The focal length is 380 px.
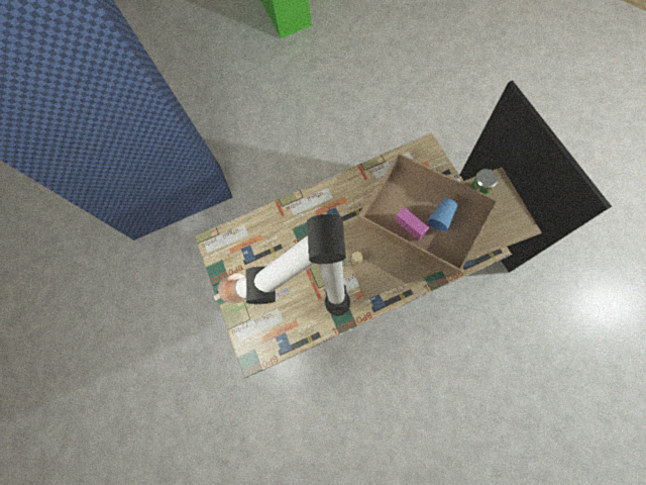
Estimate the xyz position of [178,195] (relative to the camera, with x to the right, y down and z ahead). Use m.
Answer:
(-0.805, -0.261, 2.132)

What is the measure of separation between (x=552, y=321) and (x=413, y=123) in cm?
140.8

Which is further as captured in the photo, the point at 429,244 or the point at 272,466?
the point at 272,466

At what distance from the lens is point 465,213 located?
4.700 ft

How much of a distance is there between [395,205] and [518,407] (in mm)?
1256

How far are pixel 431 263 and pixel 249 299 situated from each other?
30.12 inches

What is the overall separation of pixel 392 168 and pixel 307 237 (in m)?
0.854

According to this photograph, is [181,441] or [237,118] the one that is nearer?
[181,441]

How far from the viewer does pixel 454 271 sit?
1.323 m

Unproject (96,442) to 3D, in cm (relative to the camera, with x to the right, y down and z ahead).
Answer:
(-117.9, 103.7, 199.6)

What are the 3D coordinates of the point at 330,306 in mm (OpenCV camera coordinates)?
(24, 205, 1225)

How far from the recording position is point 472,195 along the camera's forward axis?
55.61 inches

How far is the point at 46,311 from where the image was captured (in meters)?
2.248

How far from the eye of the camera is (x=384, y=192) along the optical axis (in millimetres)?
1486

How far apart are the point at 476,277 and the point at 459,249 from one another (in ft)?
2.710

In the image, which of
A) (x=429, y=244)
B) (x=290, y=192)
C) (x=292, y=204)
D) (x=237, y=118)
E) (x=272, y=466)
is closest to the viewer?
(x=429, y=244)

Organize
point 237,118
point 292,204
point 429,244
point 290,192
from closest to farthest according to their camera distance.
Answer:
1. point 429,244
2. point 292,204
3. point 290,192
4. point 237,118

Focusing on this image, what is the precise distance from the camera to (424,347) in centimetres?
202.2

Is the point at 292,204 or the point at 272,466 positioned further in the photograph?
the point at 272,466

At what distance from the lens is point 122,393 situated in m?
2.065

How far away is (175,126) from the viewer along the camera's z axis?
168.1 cm

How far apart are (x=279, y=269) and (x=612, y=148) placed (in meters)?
2.453

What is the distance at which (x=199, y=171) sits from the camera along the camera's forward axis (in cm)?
202.2
